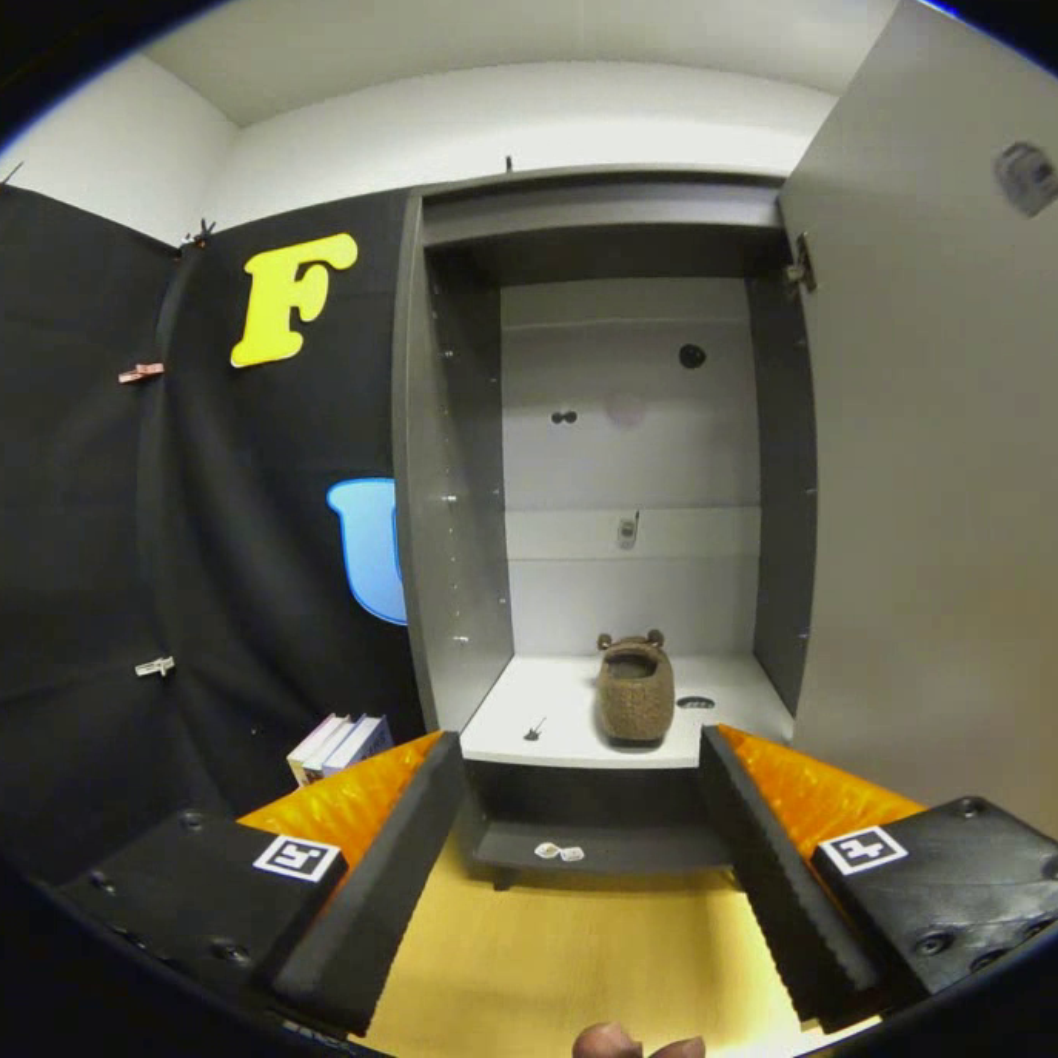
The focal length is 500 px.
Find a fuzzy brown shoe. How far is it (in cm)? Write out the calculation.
Position in the image: (635, 690)
Edges: (596, 689), (675, 689)
Size in the image = 675 - 596 = 79 px
Actual size ~ 7.6 cm
Depth = focal length * actual size / size in the image = 500 * 7.6 / 79 = 48.1 cm
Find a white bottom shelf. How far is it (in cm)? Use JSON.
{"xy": [572, 719], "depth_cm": 49.6}
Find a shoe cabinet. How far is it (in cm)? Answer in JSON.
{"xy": [602, 456], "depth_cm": 67.4}
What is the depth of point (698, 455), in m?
0.661
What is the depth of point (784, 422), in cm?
52.2
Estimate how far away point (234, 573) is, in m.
0.772
